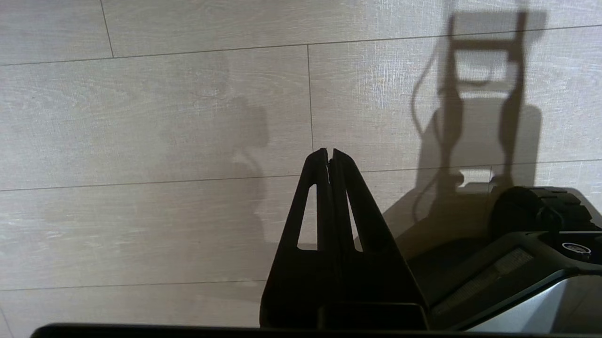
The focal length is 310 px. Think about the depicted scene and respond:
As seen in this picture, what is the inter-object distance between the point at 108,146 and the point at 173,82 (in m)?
0.154

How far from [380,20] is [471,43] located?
13.5cm

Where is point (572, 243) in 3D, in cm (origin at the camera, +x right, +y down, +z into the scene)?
(27.9, 7.4, 31.2)

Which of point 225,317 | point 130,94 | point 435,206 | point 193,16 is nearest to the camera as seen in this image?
point 193,16

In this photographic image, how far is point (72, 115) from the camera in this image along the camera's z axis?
47.6 centimetres

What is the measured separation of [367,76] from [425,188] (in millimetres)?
205

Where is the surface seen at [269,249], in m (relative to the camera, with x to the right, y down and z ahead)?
(-0.056, 0.137, 0.537)

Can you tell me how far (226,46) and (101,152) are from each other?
0.269m

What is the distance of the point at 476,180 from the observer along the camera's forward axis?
1.614 feet

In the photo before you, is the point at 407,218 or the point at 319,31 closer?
the point at 319,31

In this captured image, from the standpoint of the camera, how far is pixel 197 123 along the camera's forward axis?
47.5 centimetres

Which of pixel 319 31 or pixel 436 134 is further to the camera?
pixel 436 134

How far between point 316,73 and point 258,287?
384 millimetres

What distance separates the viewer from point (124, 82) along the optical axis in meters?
0.460

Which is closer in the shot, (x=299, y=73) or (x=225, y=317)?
(x=299, y=73)

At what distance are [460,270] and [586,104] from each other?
13.38 inches

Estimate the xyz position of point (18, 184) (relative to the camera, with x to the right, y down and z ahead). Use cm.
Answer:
(-47.7, 2.2, 51.3)

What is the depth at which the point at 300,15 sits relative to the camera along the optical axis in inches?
16.79

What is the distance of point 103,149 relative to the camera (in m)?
0.492

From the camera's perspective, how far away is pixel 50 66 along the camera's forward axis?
45.5 cm

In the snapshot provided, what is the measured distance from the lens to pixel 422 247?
20.82 inches

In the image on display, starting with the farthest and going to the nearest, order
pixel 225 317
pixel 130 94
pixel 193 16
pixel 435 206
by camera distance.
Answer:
pixel 225 317
pixel 435 206
pixel 130 94
pixel 193 16

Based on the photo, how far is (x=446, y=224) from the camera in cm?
51.6
